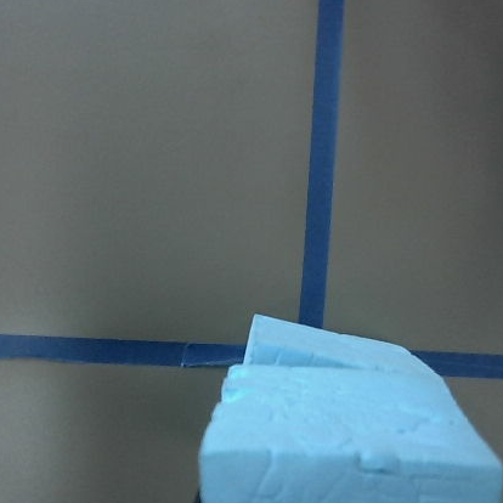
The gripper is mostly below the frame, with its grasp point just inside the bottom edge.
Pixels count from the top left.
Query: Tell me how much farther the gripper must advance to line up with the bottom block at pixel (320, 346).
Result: About 1.9 in
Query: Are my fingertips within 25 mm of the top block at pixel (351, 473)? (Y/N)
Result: N
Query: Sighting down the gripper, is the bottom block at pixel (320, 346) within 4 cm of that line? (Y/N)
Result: Y
